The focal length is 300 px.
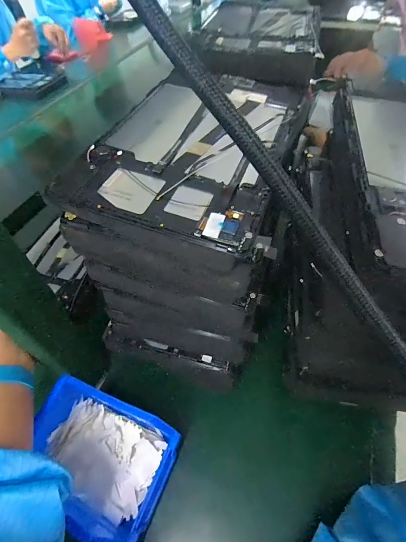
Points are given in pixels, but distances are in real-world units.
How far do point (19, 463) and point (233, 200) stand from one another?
243 mm

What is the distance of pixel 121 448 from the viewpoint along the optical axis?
1.073ft

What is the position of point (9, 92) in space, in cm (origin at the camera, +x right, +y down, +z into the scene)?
(-67.8, -62.6, 106.0)

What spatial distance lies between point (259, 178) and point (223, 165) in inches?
1.25

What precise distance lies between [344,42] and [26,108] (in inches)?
45.20

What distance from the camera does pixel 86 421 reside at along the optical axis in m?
0.339

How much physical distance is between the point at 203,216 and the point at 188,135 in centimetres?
10.2

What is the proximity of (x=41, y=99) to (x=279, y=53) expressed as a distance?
106.4cm

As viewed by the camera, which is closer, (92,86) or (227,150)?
(227,150)

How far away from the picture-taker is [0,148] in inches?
43.84

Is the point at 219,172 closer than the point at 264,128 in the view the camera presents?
Yes

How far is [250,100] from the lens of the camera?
1.032ft

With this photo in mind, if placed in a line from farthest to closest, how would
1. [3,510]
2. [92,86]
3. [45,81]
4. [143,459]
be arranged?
1. [92,86]
2. [45,81]
3. [143,459]
4. [3,510]

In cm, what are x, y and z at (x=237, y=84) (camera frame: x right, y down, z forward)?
(3.8, -20.2, 32.8)

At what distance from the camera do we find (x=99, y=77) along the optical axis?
58.10 inches

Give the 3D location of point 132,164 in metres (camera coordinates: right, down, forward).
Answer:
(-0.055, -0.083, 0.236)

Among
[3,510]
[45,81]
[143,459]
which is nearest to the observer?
[3,510]

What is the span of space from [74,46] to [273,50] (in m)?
1.469

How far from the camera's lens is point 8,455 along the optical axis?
0.705 feet

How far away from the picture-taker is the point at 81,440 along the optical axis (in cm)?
32.7

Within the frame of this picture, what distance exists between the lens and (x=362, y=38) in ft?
3.224

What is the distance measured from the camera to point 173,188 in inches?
8.83
